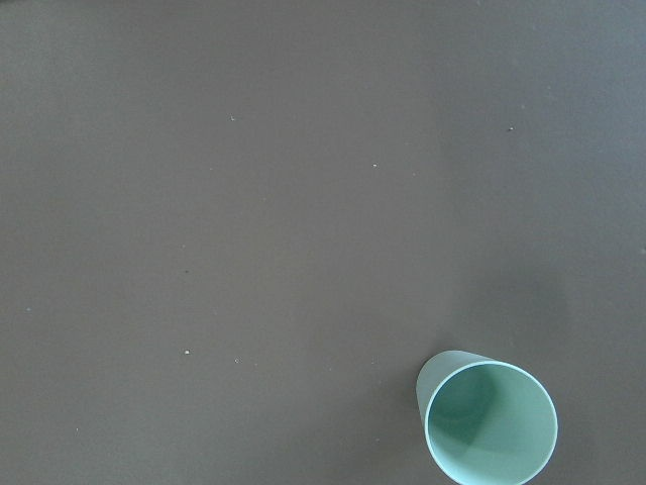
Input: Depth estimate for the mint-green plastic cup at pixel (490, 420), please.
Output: 0.342 meters
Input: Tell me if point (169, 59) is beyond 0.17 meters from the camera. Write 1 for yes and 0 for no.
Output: 1
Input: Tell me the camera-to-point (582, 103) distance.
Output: 0.360 meters
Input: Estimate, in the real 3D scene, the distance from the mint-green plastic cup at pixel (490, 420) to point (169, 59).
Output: 0.364 meters
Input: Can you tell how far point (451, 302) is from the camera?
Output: 0.357 meters
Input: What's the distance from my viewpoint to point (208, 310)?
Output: 0.359 meters
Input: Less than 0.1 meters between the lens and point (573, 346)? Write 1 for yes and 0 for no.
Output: 0
